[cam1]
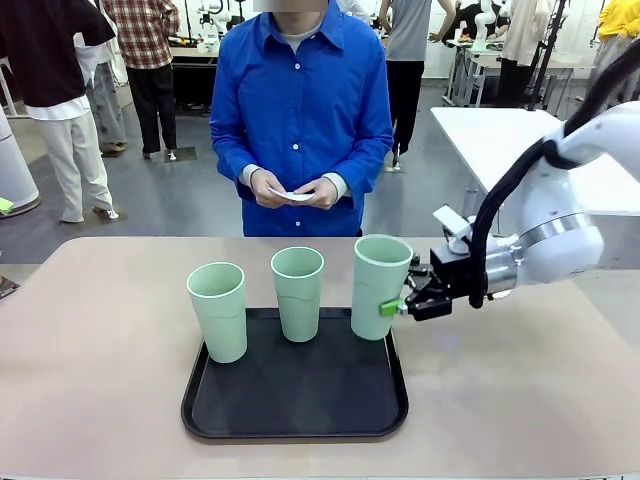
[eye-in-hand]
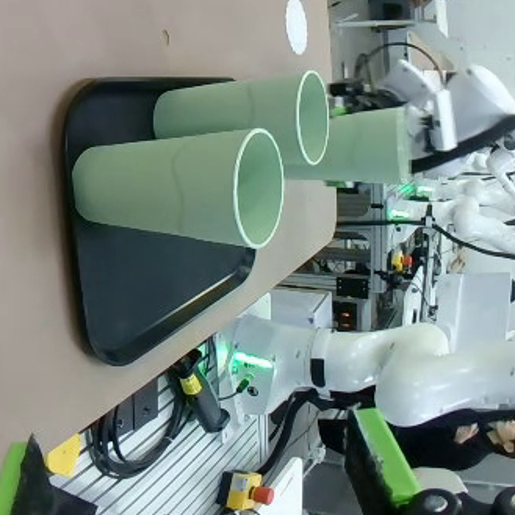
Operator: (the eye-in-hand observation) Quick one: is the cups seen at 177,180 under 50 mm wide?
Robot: No
